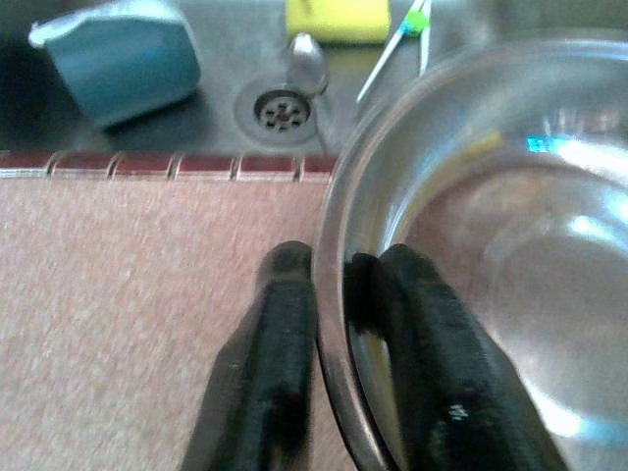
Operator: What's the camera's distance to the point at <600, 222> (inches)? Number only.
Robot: 5.5
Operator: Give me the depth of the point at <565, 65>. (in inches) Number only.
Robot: 5.1
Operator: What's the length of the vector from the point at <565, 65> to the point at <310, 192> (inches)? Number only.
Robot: 3.7
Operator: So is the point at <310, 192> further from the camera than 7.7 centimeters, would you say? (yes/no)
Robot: Yes.
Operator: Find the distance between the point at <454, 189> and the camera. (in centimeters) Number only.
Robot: 14.1
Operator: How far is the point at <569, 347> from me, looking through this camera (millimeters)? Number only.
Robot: 117
